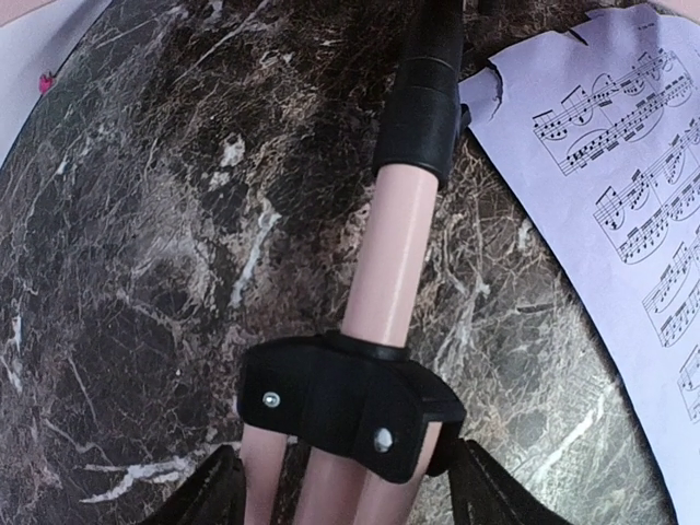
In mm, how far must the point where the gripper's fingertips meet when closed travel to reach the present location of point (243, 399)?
34

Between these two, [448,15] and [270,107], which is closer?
[448,15]

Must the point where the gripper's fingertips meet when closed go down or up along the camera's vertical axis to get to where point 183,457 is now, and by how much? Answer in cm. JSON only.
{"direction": "down", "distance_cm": 2.9}

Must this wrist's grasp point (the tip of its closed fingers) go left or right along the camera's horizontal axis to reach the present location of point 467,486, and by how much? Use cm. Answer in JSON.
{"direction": "right", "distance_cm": 2.4}

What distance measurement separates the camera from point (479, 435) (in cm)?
13.0

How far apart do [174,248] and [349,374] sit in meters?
0.104

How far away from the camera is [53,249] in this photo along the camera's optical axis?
0.159 metres

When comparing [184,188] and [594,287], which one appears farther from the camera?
[184,188]

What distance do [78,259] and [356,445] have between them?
0.524 feet

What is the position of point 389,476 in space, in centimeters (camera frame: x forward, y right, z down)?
(7.6, 1.1, 4.9)

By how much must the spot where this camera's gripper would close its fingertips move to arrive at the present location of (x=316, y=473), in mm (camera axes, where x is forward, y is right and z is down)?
(3, -9, 5)

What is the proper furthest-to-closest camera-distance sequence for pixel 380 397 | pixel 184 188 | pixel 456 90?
pixel 184 188, pixel 456 90, pixel 380 397

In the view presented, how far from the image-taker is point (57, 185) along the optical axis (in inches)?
6.53

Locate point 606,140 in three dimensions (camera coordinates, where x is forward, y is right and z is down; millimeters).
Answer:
(142, 127, -59)

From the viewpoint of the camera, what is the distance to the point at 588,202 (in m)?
0.139

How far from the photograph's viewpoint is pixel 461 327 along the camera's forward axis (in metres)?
0.138

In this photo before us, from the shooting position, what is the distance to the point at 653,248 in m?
0.132

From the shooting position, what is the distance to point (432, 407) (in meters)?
0.077

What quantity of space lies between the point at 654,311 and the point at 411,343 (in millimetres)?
116

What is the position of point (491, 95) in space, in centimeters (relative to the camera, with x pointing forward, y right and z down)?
(15.0, 6.9, -7.7)

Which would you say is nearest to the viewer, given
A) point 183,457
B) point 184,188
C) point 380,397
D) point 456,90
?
point 380,397

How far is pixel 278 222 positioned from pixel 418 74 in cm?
7.9

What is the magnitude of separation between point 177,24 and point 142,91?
51 mm

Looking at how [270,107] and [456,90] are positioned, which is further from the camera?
[270,107]

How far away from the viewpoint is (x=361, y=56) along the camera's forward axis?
16.3cm

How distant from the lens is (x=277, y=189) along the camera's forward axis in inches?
6.04

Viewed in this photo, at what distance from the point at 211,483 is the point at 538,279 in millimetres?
136
